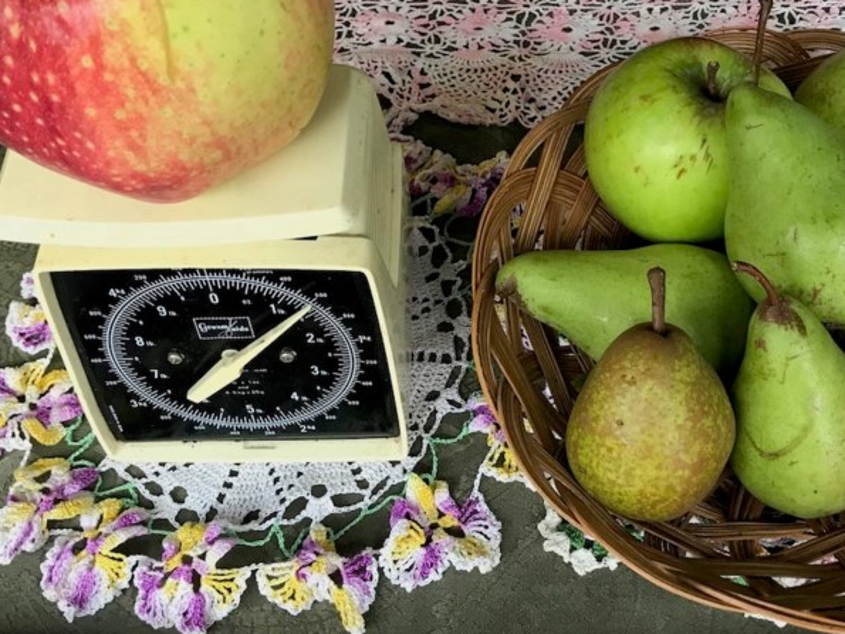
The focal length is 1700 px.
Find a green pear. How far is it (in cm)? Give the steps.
Pixel: (621, 294)
Edge pixels: (496, 280), (749, 309)
Size in pixels = √((749 - 496)² + (309 - 280)²) = 255 px
Actual size ≈ 8.6 cm
Distance = focal length · actual size / size in pixels = 1700 · 8.6 / 255 = 57.3 cm
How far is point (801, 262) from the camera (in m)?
0.544
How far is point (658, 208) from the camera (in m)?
0.586
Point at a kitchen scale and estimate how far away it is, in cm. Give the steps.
Pixel: (233, 297)
Edge pixels: (46, 309), (404, 286)
Size in pixels = √((404 - 46)² + (309 - 286)²) = 359 px
Actual size ≈ 11.7 cm
Distance = focal length · actual size / size in pixels = 1700 · 11.7 / 359 = 55.4 cm
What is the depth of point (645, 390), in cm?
51.9
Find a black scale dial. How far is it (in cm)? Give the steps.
Pixel: (216, 323)
Edge pixels: (68, 331), (389, 371)
Size in pixels = √((389 - 68)² + (371 - 331)²) = 323 px
Actual size ≈ 10.8 cm
Distance = focal length · actual size / size in pixels = 1700 · 10.8 / 323 = 56.8 cm
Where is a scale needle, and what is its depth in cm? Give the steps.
Pixel: (239, 360)
Edge pixels: (188, 398), (311, 307)
Size in pixels = √((311 - 188)² + (398 - 307)²) = 153 px
Actual size ≈ 5.1 cm
Distance = focal length · actual size / size in pixels = 1700 · 5.1 / 153 = 56.7 cm
